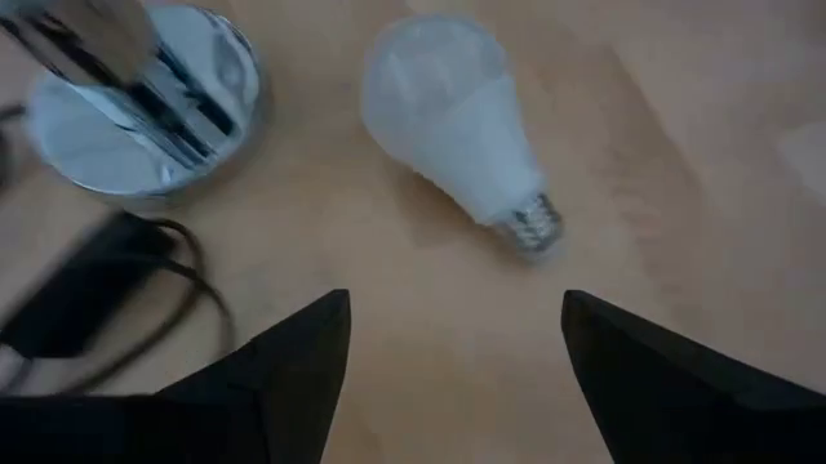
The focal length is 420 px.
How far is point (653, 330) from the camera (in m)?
0.079
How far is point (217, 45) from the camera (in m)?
0.187
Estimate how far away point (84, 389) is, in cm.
16.1
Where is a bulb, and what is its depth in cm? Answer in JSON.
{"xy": [440, 103], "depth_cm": 14.8}
